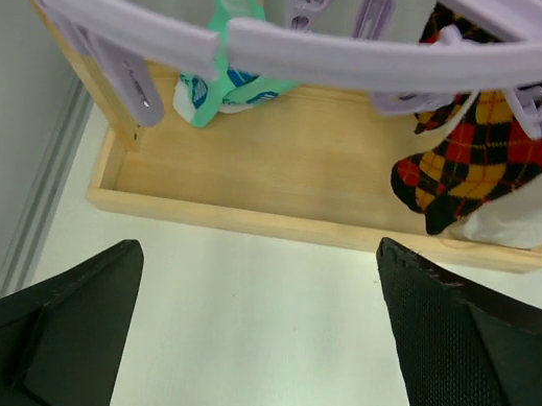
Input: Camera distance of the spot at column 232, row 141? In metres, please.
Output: Roughly 0.594 metres from the viewpoint.
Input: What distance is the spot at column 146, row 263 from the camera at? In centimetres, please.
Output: The spot at column 146, row 263 sits about 53.4 centimetres away.
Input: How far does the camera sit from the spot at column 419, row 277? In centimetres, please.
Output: Close to 11.1 centimetres.
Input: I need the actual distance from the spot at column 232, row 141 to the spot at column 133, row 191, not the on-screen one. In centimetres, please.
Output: Looks like 15.8 centimetres.
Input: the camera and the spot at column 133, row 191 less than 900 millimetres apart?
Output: Yes.
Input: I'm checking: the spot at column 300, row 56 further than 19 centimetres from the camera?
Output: No.
